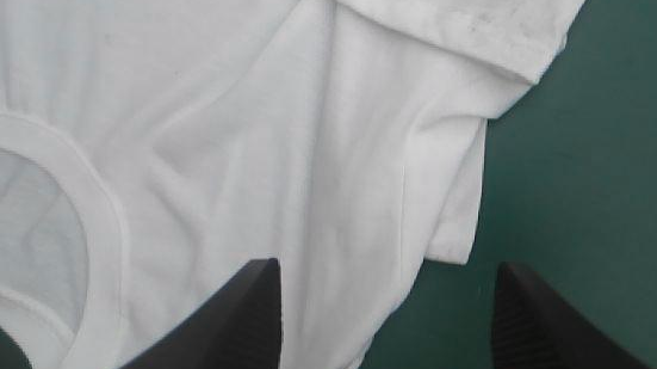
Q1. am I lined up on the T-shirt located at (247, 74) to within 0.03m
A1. Nope.

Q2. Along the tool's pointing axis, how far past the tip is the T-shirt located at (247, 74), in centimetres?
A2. 20.0

